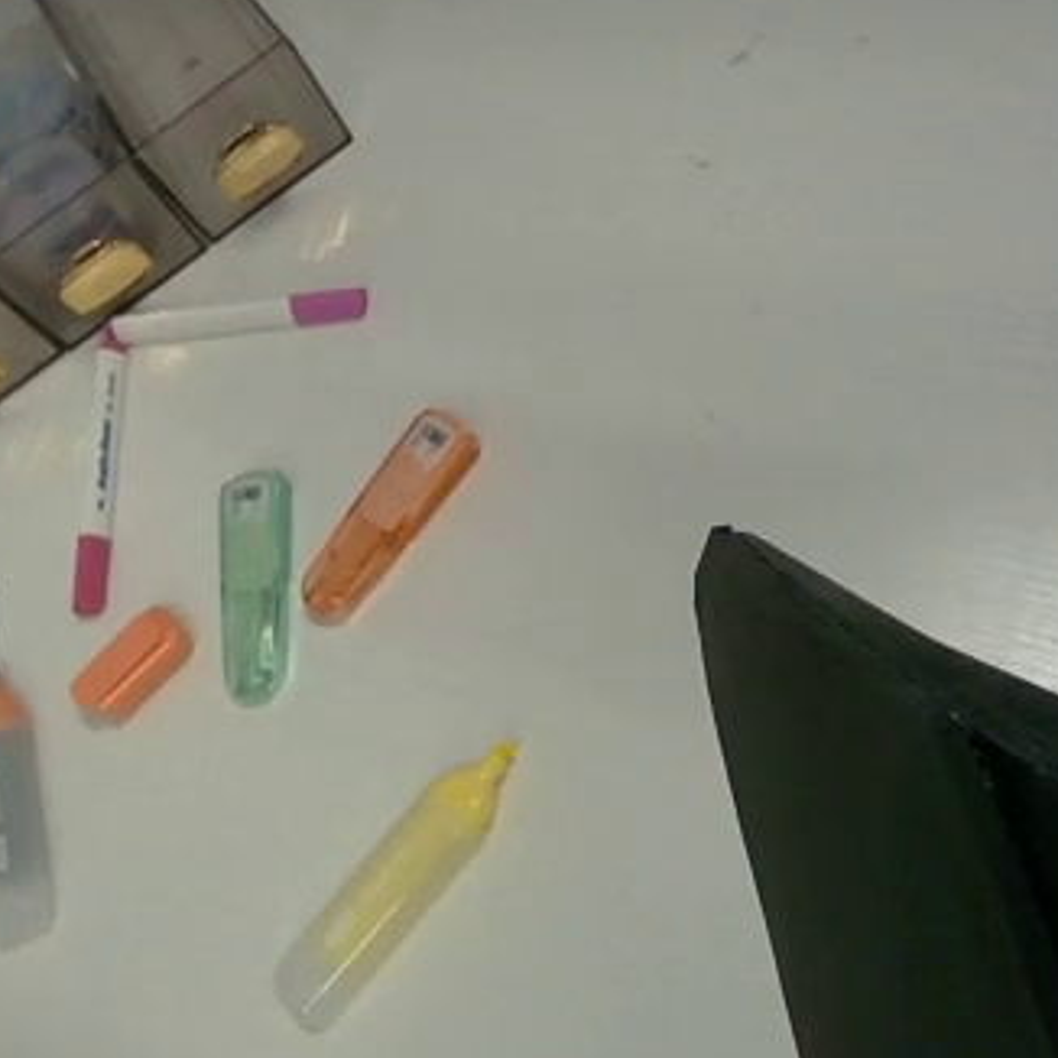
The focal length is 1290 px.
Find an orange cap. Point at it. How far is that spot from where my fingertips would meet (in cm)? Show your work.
Where the fingertips would meet: at (337, 568), depth ≈ 14.9 cm
Orange cap: at (157, 644), depth ≈ 46.3 cm
Ahead = object depth − fingertip depth = 46.3 − 14.9 = 31.4 cm
Right of the fingertips ≈ -7.6 cm
Down from the fingertips ≈ 6.8 cm
Straight-line distance = √(ahead² + right² + down²) = √(31.4² + (-7.6)² + 6.8²) = 33.0 cm
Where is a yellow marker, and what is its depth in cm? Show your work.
Pixel: (446, 829)
Edge pixels: (291, 1012), (512, 744)
Size in pixels = √((512 − 291)² + (1012 − 744)²) = 347 px
Real size ≈ 10.6 cm
Depth = focal length × real size ÷ size in pixels = 1290 × 10.6 ÷ 347 = 39.4 cm
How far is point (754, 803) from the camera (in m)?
0.13
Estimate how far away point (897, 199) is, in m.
0.44
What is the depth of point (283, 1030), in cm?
39.4
